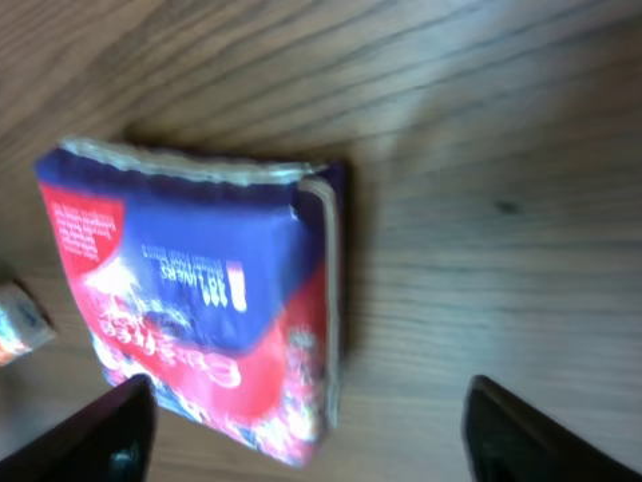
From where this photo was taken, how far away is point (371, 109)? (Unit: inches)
6.3
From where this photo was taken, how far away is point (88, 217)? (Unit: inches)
6.6
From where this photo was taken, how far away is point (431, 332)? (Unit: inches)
7.6
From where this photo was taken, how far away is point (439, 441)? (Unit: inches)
8.7
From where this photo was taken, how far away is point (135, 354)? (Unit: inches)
7.7
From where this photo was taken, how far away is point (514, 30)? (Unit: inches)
5.2
